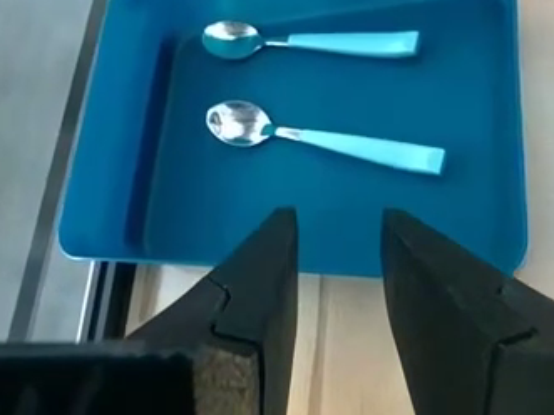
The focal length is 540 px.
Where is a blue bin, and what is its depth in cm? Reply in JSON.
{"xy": [486, 191], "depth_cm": 28.5}
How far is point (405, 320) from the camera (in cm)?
8.9
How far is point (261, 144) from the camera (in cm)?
35.0
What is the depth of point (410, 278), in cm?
8.6
